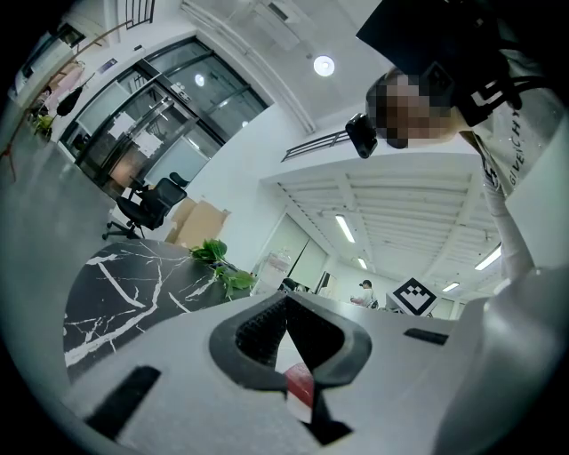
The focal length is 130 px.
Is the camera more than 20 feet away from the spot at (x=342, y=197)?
No
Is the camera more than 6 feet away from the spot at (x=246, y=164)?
Yes
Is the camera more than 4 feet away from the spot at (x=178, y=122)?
Yes
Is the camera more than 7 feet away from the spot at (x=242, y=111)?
Yes
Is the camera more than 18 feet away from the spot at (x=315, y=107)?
No
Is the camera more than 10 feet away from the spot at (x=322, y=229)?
Yes
